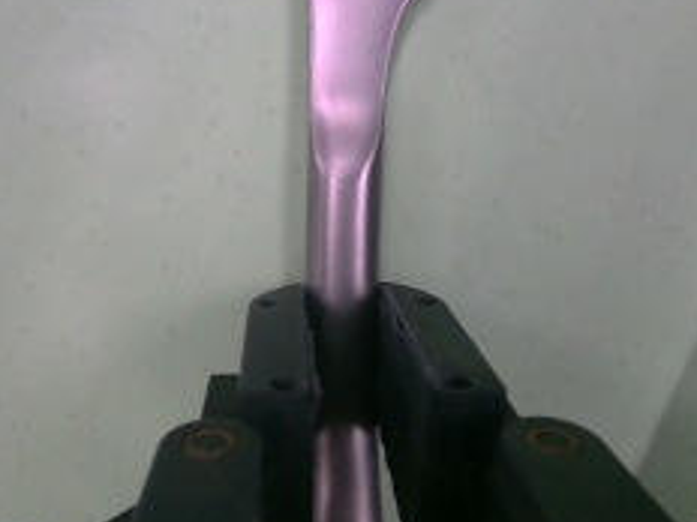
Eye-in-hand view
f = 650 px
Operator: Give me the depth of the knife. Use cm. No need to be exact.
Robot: approximately 9 centimeters
